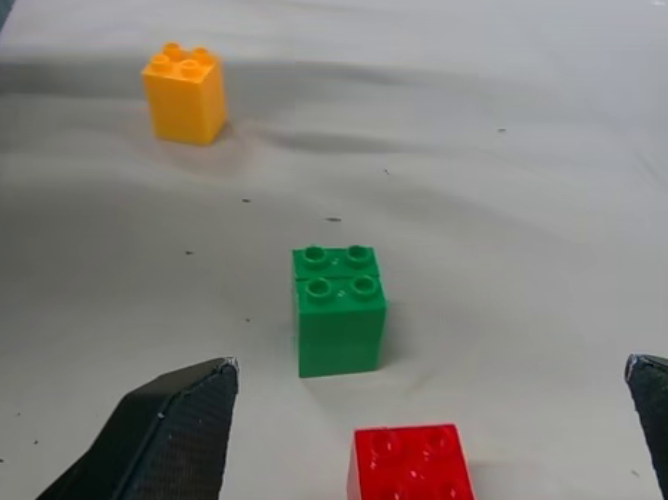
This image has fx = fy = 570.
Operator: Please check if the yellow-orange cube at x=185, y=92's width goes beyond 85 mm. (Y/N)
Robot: N
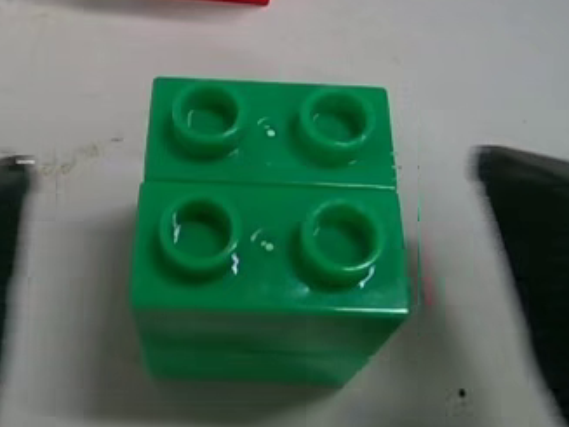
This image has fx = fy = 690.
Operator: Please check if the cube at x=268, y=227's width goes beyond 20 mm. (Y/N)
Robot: Y
